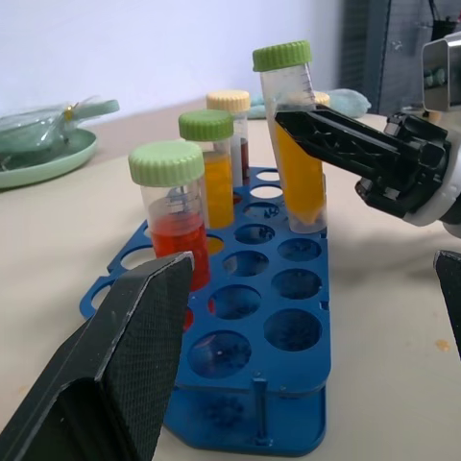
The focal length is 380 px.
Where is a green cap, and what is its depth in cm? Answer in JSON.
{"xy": [295, 53], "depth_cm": 21.1}
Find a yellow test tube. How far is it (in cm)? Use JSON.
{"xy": [207, 127], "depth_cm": 22.6}
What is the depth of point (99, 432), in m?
0.060
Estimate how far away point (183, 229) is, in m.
0.189
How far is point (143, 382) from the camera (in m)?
0.069
